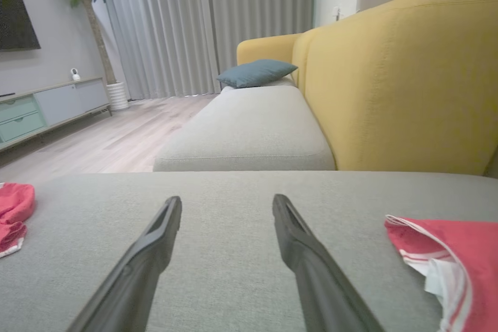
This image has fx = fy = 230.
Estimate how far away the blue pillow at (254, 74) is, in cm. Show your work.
Physical size ≈ 51.5 cm
Opposite edges: (223, 83), (290, 64)
Apparent size = √((290 − 223)² + (83 − 64)²) = 70 px
Distance from the camera = focal length × physical size ÷ apparent size = 230 × 51.5 ÷ 70 = 169.2 cm
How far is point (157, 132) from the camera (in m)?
2.16
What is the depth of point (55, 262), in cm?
31.3
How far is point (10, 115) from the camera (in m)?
1.87
